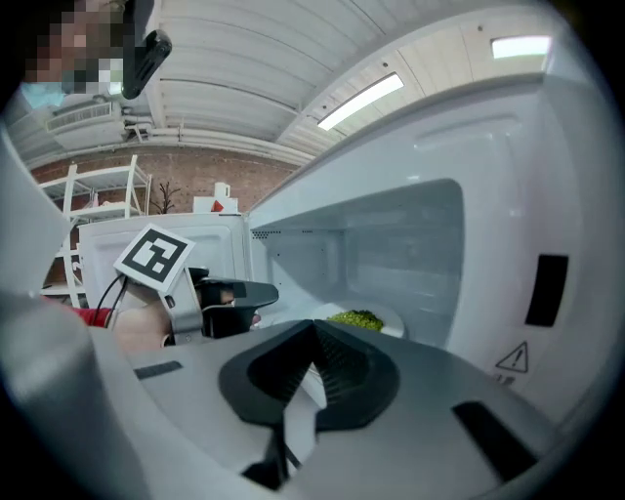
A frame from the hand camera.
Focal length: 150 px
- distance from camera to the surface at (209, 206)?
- The depth is 1.390 meters.
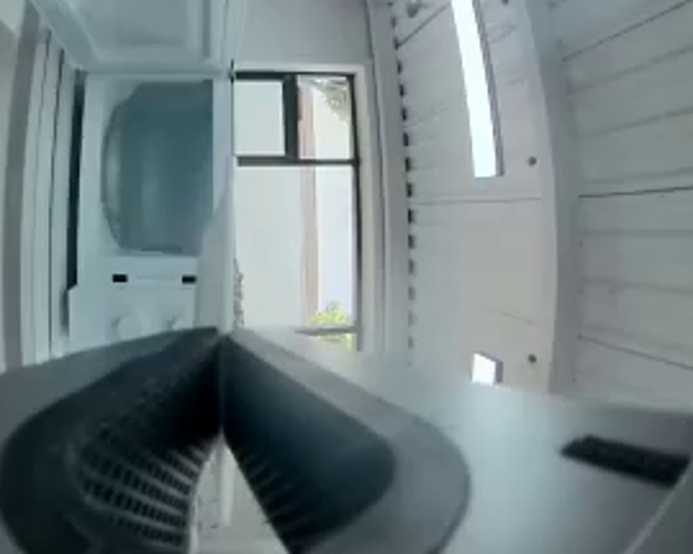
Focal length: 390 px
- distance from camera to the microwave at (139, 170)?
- The depth is 0.464 meters.
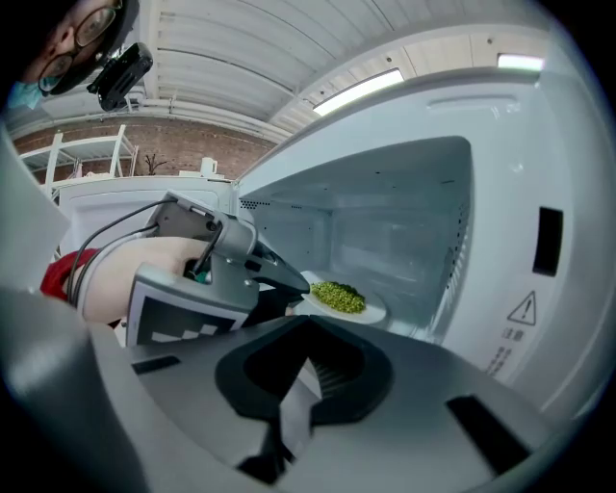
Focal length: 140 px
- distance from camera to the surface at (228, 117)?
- The depth is 1.514 meters.
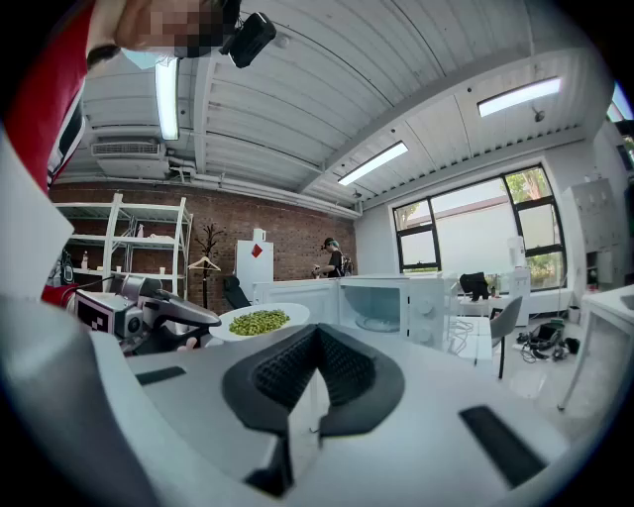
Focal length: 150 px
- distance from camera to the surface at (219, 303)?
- The depth is 2.057 meters.
